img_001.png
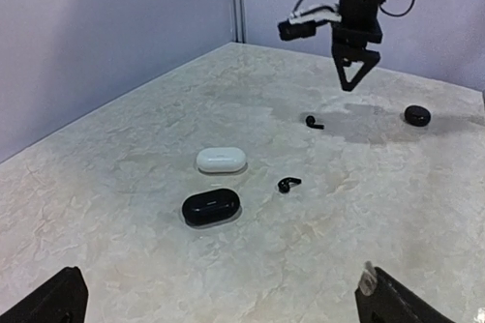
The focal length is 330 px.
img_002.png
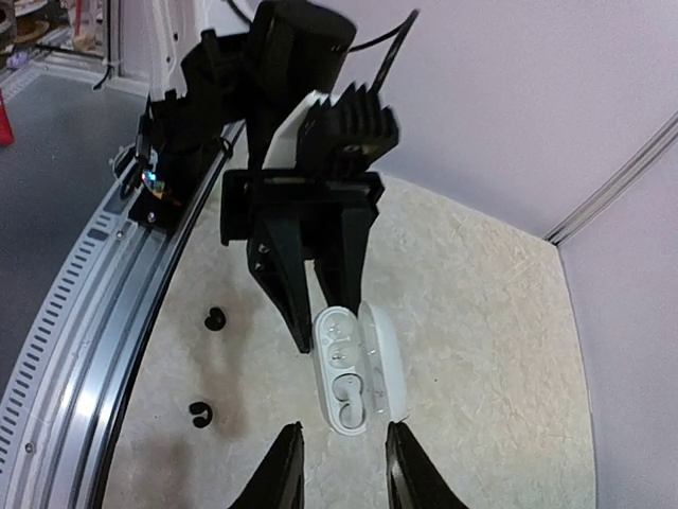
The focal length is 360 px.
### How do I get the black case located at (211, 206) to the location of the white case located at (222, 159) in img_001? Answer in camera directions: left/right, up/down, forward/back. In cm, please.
1.2 cm to the right / 4.5 cm up / 7.7 cm forward

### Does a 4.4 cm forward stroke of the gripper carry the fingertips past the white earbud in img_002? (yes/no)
No

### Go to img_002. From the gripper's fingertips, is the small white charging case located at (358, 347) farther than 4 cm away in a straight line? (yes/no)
Yes

